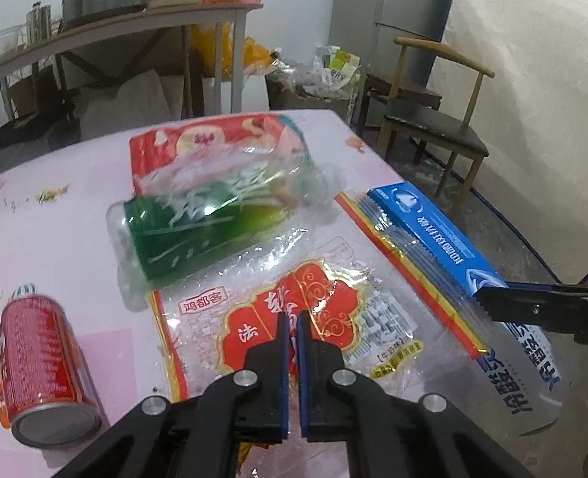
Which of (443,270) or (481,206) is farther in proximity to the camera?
(481,206)

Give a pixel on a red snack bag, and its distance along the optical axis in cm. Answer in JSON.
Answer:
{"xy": [211, 146], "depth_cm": 23.6}

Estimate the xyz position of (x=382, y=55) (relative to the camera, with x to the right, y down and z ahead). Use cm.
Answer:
(52.8, -109.9, 142.2)

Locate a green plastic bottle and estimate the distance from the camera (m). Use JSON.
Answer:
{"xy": [203, 227], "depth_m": 0.211}

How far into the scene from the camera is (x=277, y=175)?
24.4 cm

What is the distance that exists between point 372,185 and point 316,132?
0.16m

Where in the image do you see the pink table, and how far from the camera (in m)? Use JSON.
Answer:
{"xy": [51, 236], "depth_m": 0.248}

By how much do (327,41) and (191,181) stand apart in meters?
2.14

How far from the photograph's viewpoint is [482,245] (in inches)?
41.74

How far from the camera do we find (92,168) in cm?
35.9

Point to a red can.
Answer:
(37, 359)

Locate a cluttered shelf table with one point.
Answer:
[98,29]

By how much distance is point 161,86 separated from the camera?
1.10m

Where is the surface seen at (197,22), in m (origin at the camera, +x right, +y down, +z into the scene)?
(-0.251, -0.582, 0.585)

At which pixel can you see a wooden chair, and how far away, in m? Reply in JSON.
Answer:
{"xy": [434, 119], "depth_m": 0.932}

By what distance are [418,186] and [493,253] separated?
1.612 feet

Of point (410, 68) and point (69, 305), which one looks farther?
point (410, 68)

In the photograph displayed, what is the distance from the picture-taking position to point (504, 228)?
3.906ft

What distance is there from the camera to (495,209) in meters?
1.27

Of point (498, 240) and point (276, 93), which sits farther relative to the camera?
point (276, 93)

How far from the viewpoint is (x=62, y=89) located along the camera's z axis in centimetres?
116.6

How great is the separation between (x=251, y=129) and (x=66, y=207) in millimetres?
259

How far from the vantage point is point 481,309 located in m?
0.14
